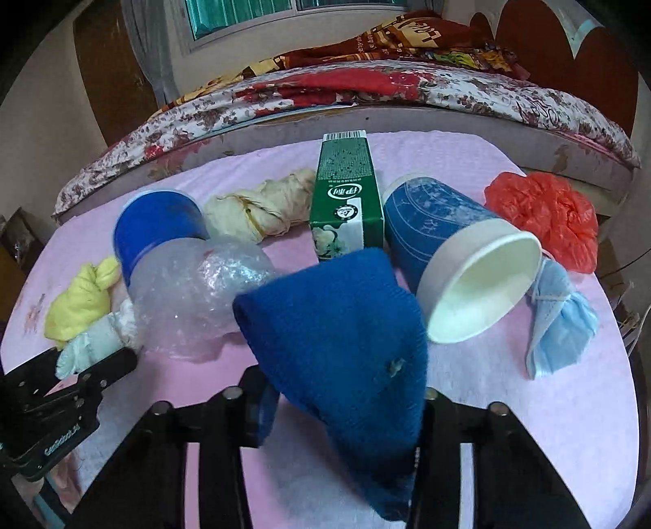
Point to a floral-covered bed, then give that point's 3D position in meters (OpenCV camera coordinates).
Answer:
(447,90), at (0.197, -0.315, 0.289)

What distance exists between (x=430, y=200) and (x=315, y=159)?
0.211 metres

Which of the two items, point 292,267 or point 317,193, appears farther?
point 292,267

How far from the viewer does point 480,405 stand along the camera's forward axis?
99mm

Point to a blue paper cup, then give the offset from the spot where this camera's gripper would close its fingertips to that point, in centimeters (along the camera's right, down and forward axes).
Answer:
(455, 244), offset (4.7, -5.0, -4.3)

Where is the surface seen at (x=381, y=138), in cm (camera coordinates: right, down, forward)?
(7.3, -19.3, 29.6)

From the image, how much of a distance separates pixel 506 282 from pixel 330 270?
94 millimetres

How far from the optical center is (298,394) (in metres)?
0.074

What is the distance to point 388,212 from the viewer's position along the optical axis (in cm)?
13.2

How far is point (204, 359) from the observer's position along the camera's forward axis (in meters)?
0.142

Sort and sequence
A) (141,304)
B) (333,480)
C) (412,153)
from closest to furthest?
(333,480) → (141,304) → (412,153)

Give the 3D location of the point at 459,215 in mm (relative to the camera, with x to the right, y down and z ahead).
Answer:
(56, -28, 94)

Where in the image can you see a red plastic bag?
(545, 212)

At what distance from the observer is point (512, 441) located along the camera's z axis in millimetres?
49

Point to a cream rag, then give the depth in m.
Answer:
(261, 208), 0.176 m

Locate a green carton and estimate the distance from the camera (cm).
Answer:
(345, 191), 13.4 cm

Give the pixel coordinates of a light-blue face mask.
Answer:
(561, 322)

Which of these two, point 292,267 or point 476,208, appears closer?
point 476,208

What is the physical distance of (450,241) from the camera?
3.47 inches

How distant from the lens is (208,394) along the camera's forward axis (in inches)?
4.99

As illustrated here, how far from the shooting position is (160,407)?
6.6 cm

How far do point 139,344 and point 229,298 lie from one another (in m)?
0.109

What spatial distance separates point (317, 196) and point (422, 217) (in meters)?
0.059
